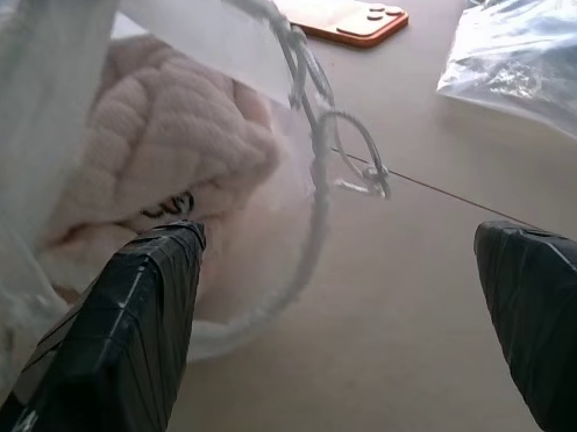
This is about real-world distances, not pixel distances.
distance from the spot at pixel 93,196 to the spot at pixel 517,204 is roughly 21 centimetres
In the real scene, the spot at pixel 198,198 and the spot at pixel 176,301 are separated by 11 centimetres, point to point.
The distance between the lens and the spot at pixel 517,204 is 25 centimetres.
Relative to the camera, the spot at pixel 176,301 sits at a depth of 8 centimetres.
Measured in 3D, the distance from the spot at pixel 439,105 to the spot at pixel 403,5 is 19 centimetres.
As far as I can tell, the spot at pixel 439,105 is 32 centimetres from the camera.
